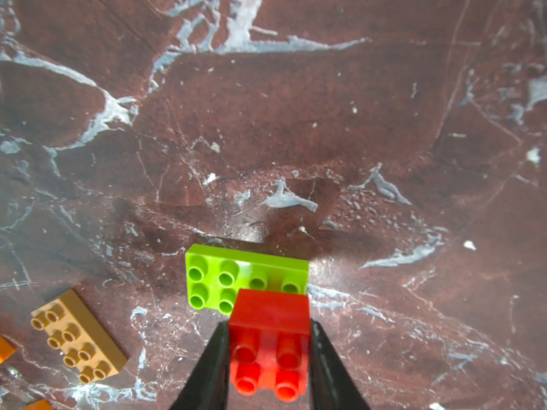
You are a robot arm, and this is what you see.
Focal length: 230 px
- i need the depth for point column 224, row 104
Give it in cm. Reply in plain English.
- The camera sees point column 224, row 104 at a depth of 10 centimeters.
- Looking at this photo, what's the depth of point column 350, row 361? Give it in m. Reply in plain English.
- The z-distance from the camera to point column 350, row 361 is 0.14 meters.
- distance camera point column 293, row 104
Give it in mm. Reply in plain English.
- In this image, the depth of point column 293, row 104 is roughly 99 millimeters.
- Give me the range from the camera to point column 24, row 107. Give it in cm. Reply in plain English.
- From the lens, point column 24, row 107 is about 12 centimeters away.
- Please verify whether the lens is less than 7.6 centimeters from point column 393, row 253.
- no
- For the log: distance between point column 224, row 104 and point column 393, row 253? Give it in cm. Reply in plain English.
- A string stretched from point column 224, row 104 to point column 393, row 253 would measure 10 centimeters.
